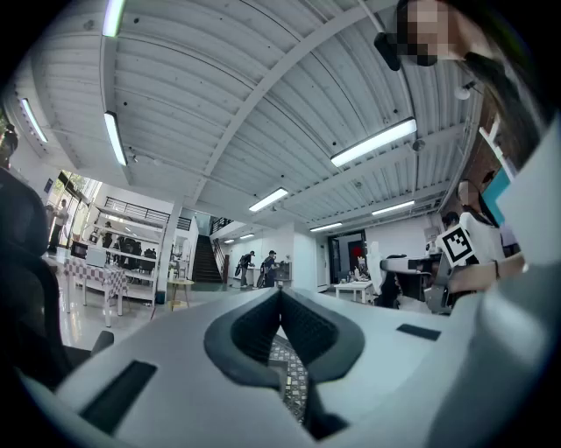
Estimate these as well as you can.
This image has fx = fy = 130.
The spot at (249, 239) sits 530.7 centimeters from the camera.
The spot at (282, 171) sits 245.1 centimeters from the camera.
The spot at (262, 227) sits 474.6 centimeters from the camera.
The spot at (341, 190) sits 294.6 centimeters from the camera.
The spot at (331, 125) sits 149.1 centimeters from the camera.
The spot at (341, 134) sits 159.8 centimeters from the camera.
